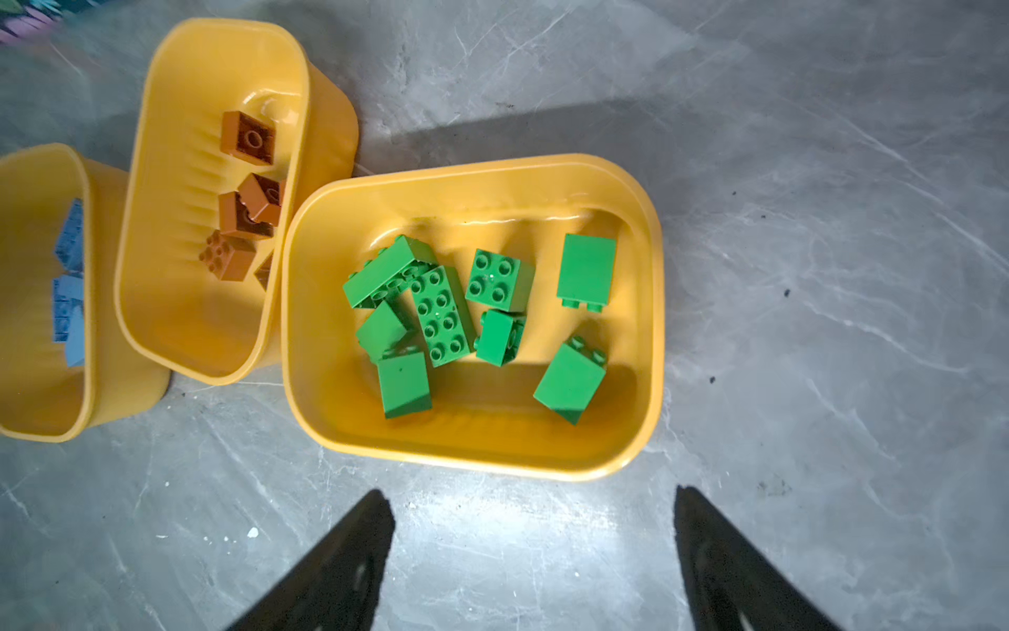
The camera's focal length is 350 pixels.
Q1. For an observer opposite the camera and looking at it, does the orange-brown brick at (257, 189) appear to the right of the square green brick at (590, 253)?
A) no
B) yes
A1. B) yes

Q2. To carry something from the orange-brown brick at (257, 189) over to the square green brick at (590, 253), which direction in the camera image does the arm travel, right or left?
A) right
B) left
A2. A) right

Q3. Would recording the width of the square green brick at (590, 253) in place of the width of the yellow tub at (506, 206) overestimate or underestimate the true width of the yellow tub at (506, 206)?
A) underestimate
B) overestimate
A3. A) underestimate

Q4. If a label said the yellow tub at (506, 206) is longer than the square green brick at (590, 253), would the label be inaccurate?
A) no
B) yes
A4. A) no

